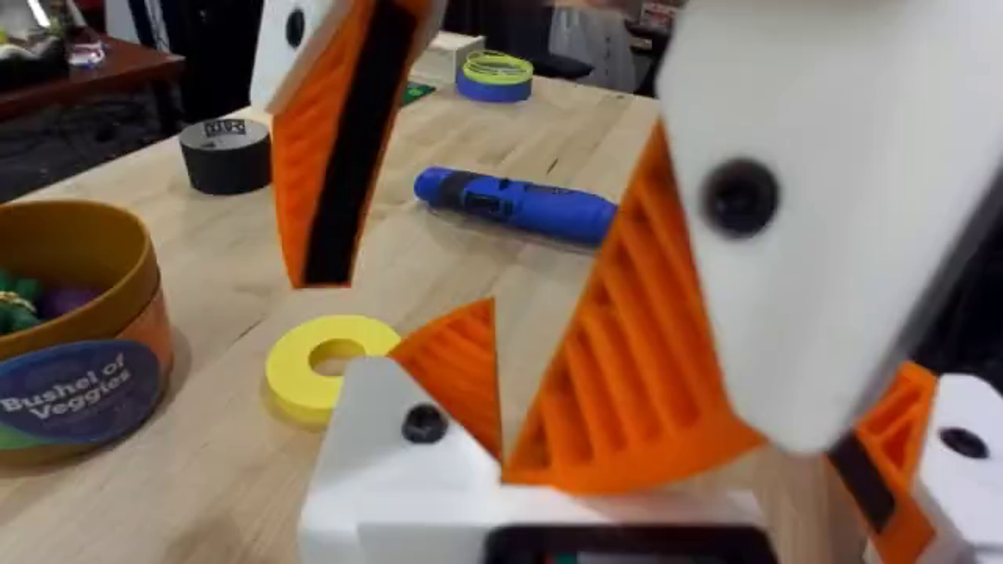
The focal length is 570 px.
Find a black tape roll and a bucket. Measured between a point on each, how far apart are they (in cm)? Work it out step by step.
Black tape roll: at (228, 154), depth ≈ 55.4 cm
Bucket: at (71, 345), depth ≈ 27.4 cm
Offset across the image ≈ 16.7 cm
Depth offset = 55.4 − 27.4 = 28.0 cm
Total distance = √(offset across the image² + depth offset²) = √(16.7² + 28.0²) = 32.6 cm
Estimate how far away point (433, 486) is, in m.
0.089
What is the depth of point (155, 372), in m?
0.336
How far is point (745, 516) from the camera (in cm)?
8.2
